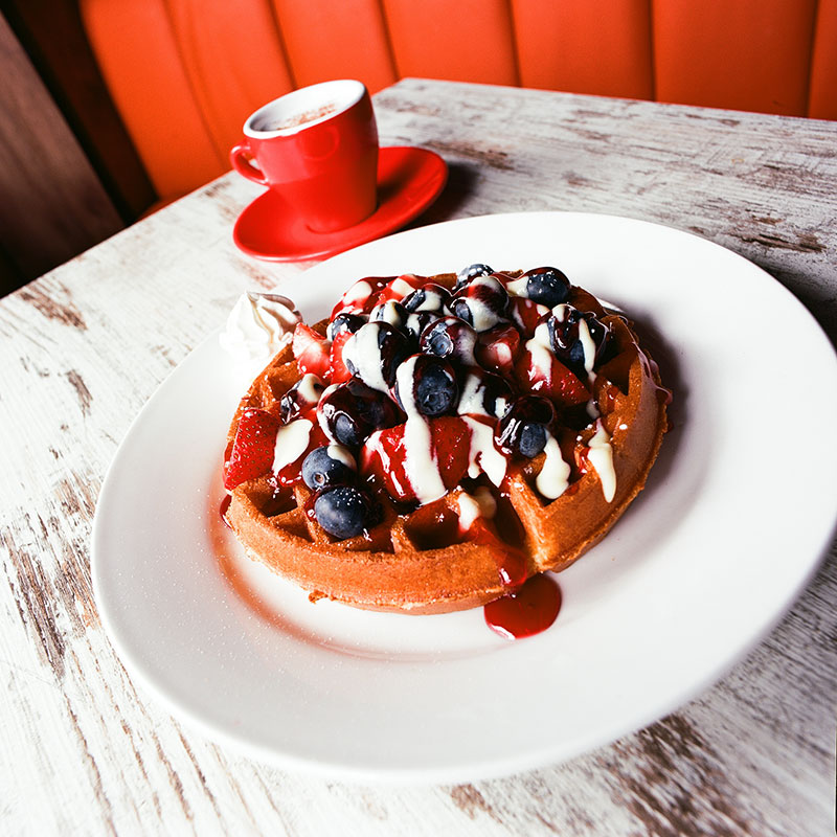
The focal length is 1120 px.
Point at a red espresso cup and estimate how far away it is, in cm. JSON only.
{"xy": [316, 153], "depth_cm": 57.1}
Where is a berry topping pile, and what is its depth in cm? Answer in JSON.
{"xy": [429, 392], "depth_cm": 40.3}
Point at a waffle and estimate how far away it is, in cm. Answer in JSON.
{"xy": [471, 510], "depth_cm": 40.1}
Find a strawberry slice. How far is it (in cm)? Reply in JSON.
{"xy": [408, 458], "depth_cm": 40.6}
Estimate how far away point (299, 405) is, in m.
0.445
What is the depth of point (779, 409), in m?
0.396
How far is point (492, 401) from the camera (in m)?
0.411
